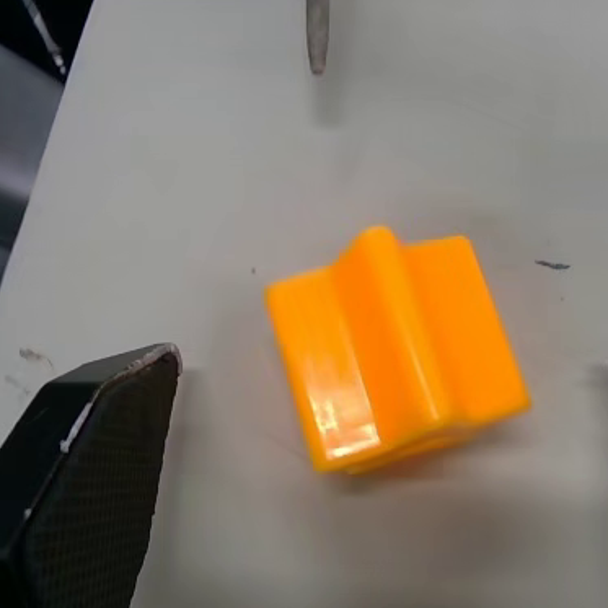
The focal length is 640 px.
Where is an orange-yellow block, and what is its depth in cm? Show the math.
Location: (392, 338)
Endpoints: (289, 376), (495, 308)
Apparent size = sqrt((495 - 289)^2 + (376 - 308)^2) = 217 px
Actual size ≈ 3.3 cm
Depth = focal length * actual size / apparent size = 640 * 3.3 / 217 = 9.7 cm
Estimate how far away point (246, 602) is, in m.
0.097
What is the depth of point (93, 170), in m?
0.129
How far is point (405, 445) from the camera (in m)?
0.091
